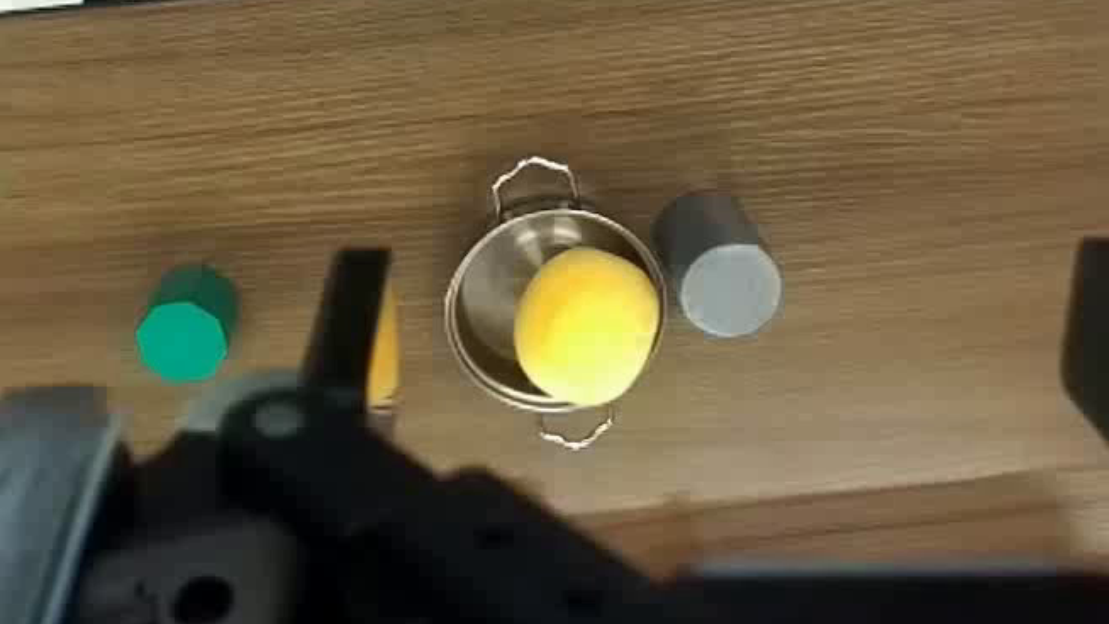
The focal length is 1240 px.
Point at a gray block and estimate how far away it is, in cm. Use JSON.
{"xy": [723, 273], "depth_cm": 53.9}
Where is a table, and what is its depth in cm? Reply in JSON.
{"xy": [987, 107], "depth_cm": 58.4}
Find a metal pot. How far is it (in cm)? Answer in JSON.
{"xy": [487, 300], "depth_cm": 59.3}
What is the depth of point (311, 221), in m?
0.585
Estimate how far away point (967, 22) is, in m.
0.571
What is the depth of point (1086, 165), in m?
0.595
